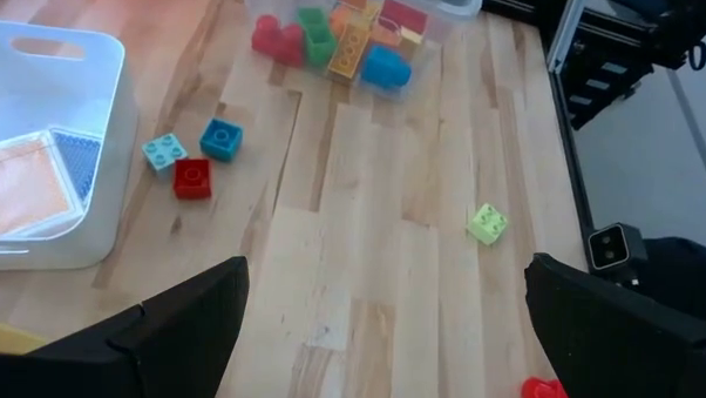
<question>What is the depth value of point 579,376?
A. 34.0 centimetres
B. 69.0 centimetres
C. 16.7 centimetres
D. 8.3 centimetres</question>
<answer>D. 8.3 centimetres</answer>
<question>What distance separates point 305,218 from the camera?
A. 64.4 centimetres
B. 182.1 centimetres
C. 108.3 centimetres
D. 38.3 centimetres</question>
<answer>D. 38.3 centimetres</answer>
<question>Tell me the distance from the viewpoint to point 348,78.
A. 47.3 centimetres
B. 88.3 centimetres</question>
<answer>A. 47.3 centimetres</answer>
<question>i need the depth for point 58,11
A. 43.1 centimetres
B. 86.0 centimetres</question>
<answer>A. 43.1 centimetres</answer>
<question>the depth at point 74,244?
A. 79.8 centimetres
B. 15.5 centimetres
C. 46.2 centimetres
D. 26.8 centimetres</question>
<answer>D. 26.8 centimetres</answer>
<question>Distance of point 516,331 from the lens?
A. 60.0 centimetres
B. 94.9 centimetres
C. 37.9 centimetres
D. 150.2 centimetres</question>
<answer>C. 37.9 centimetres</answer>
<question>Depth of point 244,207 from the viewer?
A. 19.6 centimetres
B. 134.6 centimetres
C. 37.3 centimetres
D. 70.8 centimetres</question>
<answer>C. 37.3 centimetres</answer>
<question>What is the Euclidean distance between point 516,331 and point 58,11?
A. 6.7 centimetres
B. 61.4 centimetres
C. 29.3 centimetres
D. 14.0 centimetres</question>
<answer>B. 61.4 centimetres</answer>
